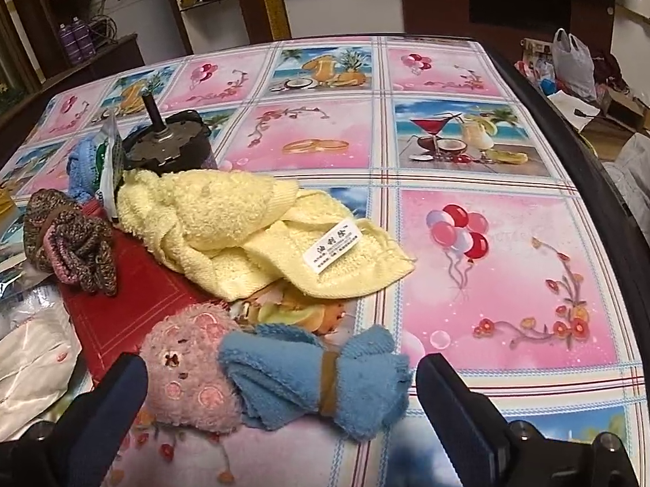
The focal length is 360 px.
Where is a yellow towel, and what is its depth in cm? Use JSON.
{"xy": [235, 232], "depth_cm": 18.4}
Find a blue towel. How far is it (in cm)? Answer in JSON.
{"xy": [274, 366], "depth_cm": 12.3}
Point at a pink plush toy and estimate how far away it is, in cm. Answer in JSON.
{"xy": [188, 385], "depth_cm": 13.3}
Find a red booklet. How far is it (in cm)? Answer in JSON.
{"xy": [114, 325], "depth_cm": 16.7}
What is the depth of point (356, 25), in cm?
122.5
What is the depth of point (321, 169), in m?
0.25
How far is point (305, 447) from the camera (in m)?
0.13
